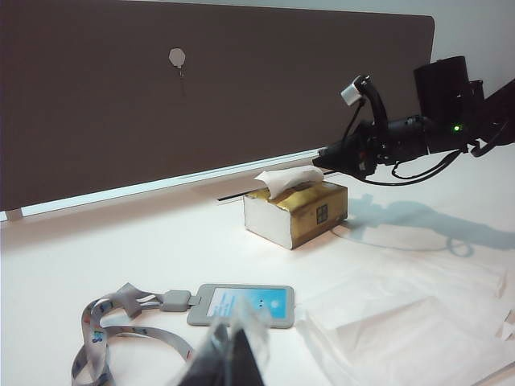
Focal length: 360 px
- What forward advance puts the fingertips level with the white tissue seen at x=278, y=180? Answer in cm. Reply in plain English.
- Projected onto the approach axis, the distance from the fingertips to the white tissue seen at x=278, y=180 comes to 39.6 cm.
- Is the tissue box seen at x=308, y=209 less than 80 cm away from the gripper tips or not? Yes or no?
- Yes
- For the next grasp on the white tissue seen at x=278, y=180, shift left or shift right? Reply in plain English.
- Relative to the gripper, the white tissue seen at x=278, y=180 is on the right.
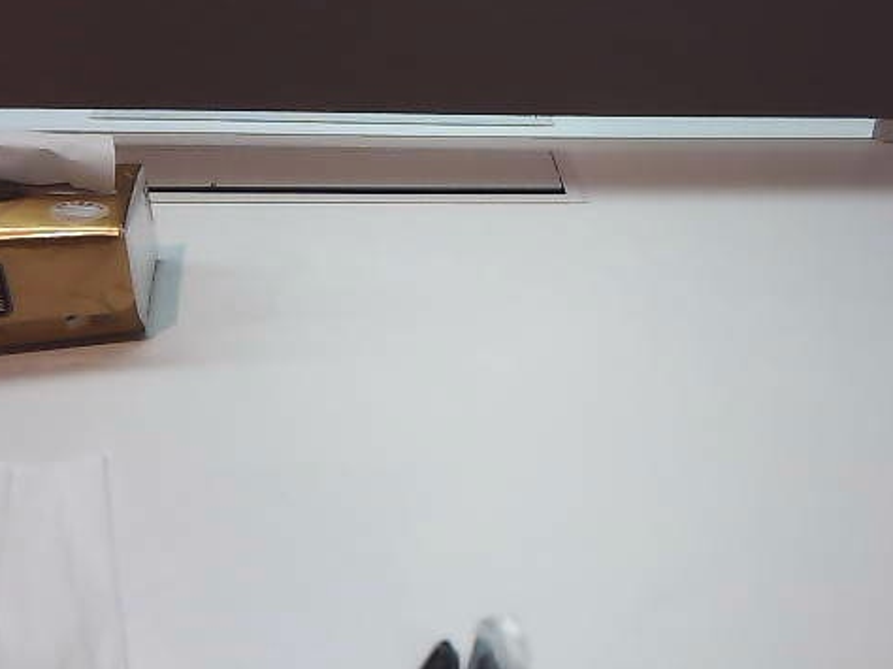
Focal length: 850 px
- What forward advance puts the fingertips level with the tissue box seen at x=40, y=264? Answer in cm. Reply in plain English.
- Projected onto the approach axis, the distance from the fingertips to the tissue box comes to 28.7 cm.
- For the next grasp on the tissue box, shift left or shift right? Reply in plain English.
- Relative to the gripper, the tissue box is on the left.
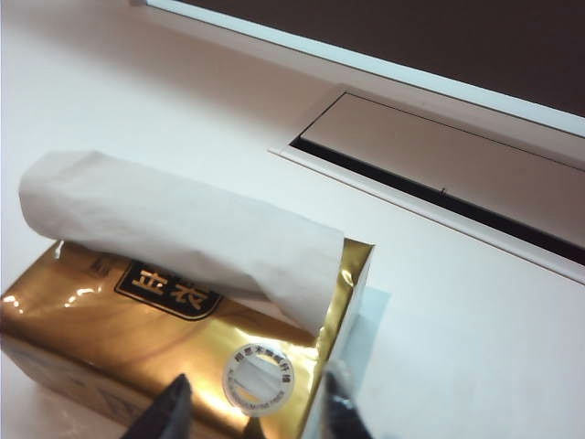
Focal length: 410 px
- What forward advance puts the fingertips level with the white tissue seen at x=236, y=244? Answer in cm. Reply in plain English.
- Projected onto the approach axis, the distance from the fingertips to the white tissue comes to 6.2 cm.
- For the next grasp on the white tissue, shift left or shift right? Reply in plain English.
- Relative to the gripper, the white tissue is on the left.
